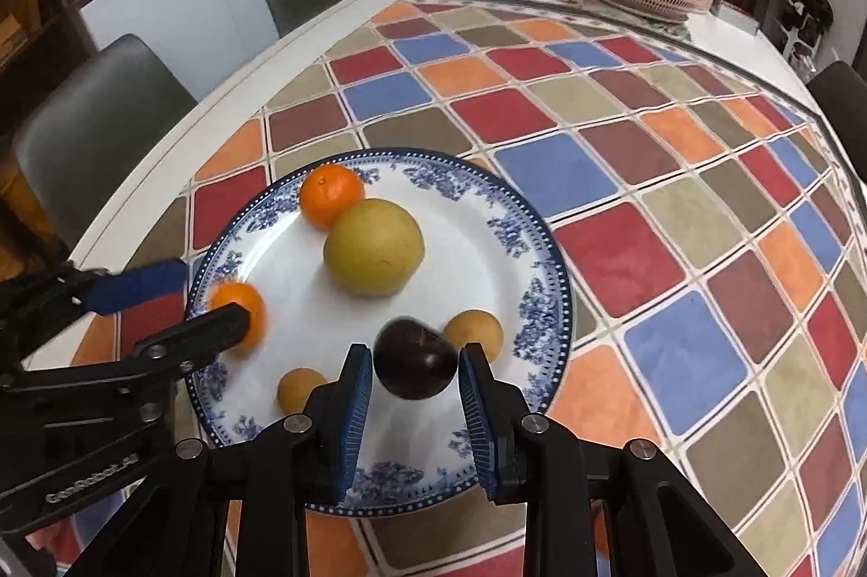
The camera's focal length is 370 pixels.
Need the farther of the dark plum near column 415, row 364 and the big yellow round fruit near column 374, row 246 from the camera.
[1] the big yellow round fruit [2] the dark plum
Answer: [1] the big yellow round fruit
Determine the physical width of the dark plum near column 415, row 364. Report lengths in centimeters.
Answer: 2.9 centimeters.
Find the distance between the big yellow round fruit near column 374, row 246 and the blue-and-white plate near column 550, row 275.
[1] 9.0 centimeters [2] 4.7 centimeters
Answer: [1] 9.0 centimeters
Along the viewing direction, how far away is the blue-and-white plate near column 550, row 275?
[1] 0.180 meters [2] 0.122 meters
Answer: [1] 0.180 meters
